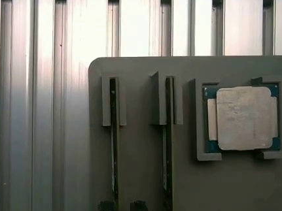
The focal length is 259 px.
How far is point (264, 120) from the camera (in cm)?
17.5
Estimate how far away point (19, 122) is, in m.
0.192
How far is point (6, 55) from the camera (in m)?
0.193
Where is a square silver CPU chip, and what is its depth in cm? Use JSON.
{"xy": [243, 119], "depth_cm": 17.4}
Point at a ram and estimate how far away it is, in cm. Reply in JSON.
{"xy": [114, 159], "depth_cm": 17.7}
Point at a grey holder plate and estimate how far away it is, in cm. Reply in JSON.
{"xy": [148, 178], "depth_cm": 18.5}
